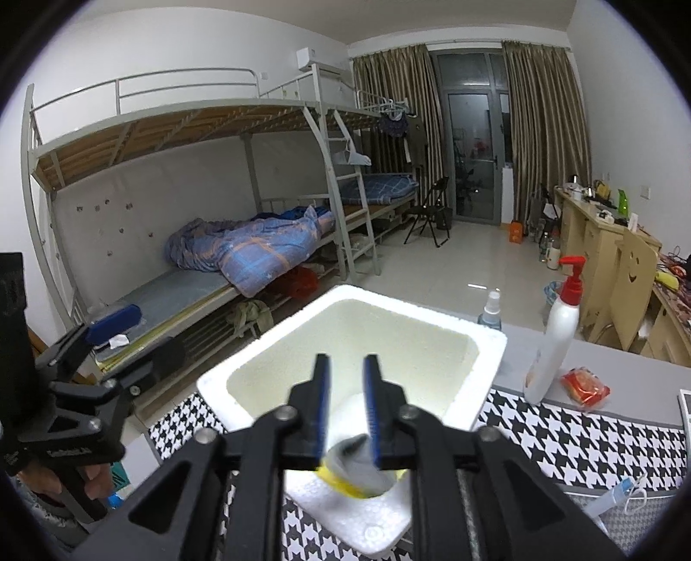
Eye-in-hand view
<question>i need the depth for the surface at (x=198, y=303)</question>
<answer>approximately 49.9 in</answer>
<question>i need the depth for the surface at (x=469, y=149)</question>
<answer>approximately 117.6 in</answer>
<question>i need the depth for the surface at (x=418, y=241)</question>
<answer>approximately 116.0 in</answer>
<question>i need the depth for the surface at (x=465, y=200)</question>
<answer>approximately 133.6 in</answer>
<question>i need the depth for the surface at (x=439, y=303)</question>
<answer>approximately 71.6 in</answer>
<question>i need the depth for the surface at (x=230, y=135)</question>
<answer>approximately 76.8 in</answer>
